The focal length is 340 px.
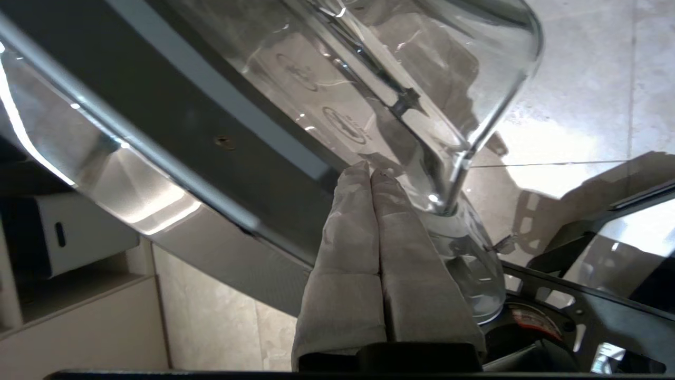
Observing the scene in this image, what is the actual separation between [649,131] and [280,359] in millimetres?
1216

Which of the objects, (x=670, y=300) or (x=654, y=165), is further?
(x=654, y=165)

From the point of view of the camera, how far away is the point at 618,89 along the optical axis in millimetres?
673

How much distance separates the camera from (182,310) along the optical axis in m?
1.397

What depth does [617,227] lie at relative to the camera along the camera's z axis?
0.517 metres

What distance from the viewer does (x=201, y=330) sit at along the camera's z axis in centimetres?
136.6

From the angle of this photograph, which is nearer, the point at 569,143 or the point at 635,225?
the point at 635,225

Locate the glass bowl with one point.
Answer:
(422,68)

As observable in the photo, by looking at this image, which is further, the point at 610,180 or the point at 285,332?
the point at 285,332

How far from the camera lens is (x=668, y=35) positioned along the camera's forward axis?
0.636 meters

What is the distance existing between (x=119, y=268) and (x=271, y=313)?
695 mm

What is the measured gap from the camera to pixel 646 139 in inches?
26.24

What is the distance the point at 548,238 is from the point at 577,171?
0.158 metres

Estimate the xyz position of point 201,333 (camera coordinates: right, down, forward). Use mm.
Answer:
(-538, 561, 1372)

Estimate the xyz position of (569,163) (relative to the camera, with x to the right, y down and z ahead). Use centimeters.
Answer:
(49.7, -6.4, 72.3)

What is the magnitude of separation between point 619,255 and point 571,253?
0.205ft

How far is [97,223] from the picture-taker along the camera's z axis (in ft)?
3.909

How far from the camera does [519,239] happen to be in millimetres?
778
